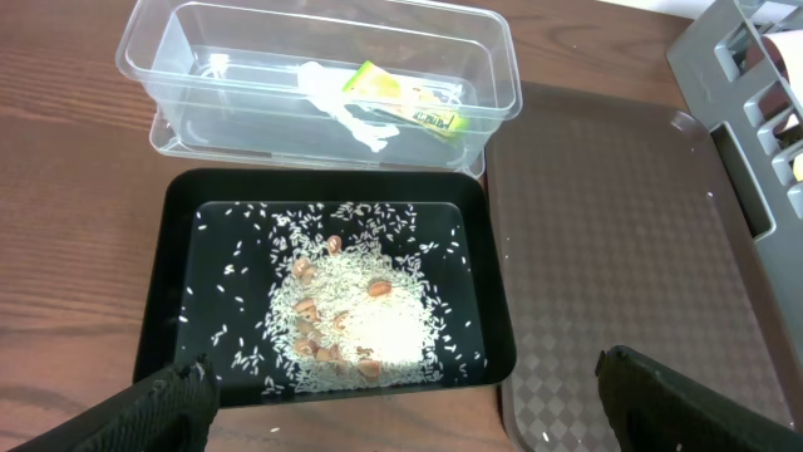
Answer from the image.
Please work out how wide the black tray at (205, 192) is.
7.6 inches.
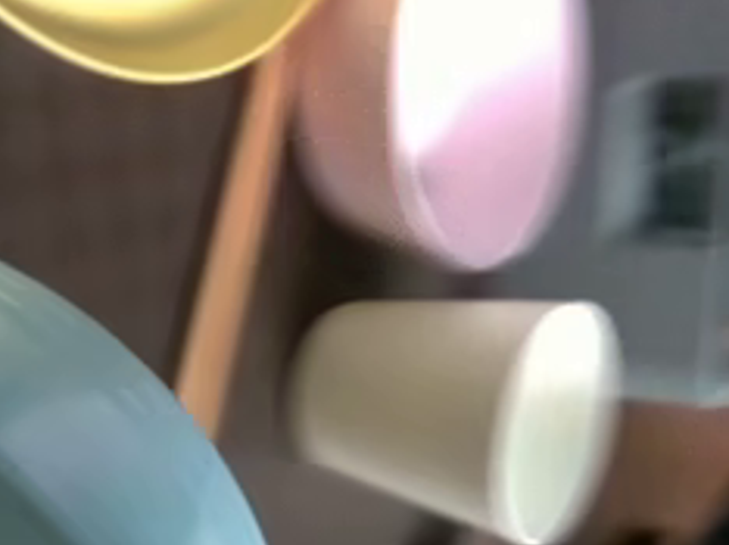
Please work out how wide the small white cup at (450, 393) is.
2.6 inches.
